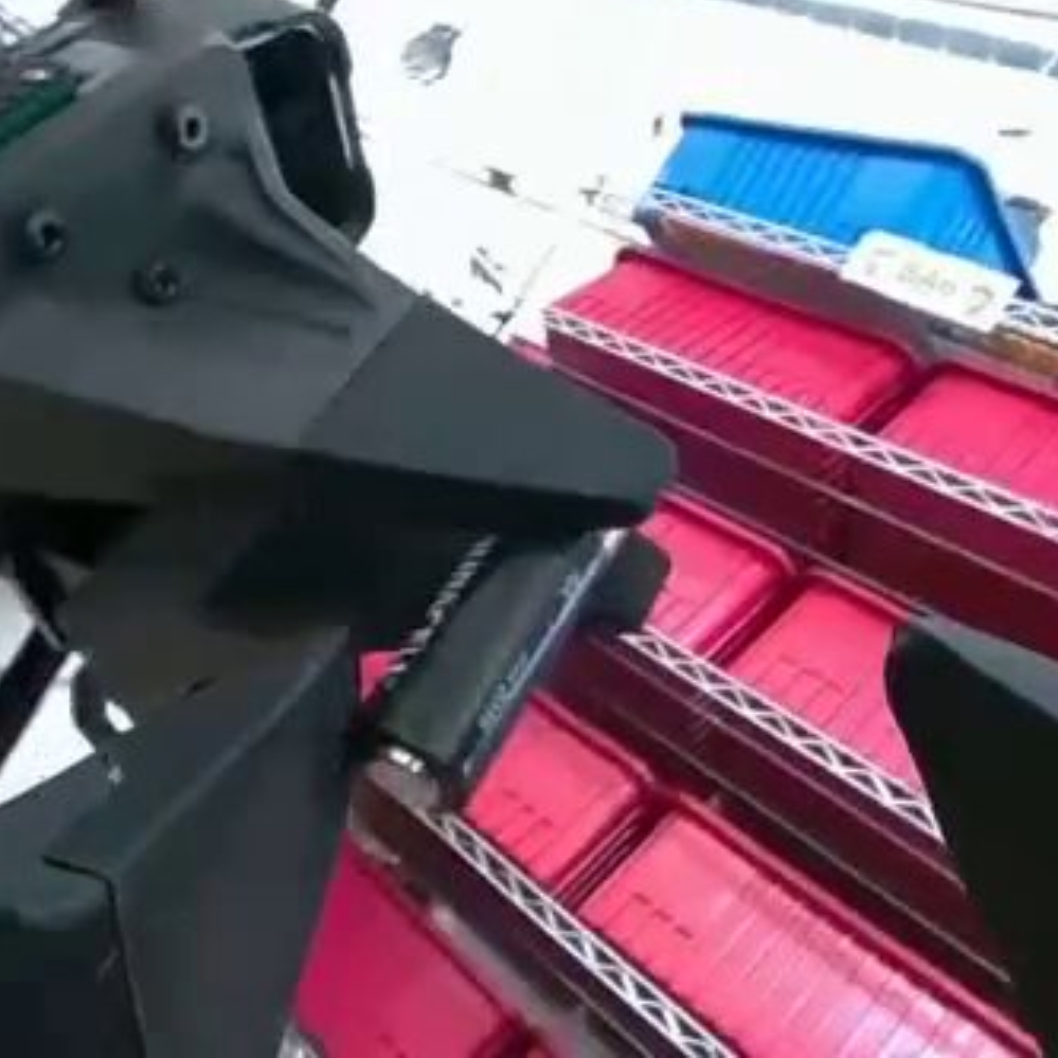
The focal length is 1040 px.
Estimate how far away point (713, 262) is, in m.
1.419
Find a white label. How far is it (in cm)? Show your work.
Position in the image: (922, 278)
Endpoints: (854, 254), (1006, 308)
Size in the image = √((1006 − 854)² + (308 − 254)²) = 161 px
True size ≈ 19.1 cm
Distance = focal length × true size / size in the image = 1040 × 19.1 / 161 = 123.4 cm
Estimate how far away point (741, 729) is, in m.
1.171
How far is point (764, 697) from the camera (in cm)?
115.4
